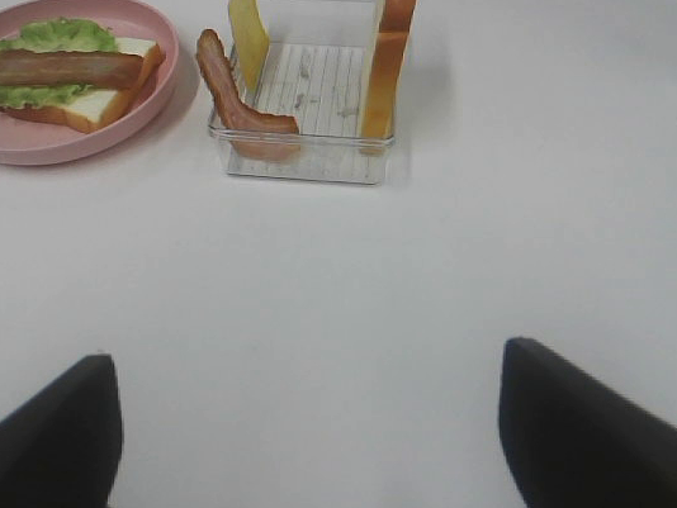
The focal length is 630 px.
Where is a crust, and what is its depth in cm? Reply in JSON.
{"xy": [380, 77], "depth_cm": 43.2}
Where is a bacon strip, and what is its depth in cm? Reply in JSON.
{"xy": [14, 67], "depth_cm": 51.9}
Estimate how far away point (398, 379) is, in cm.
36.8
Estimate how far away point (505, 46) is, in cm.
57.0
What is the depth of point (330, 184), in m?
0.47
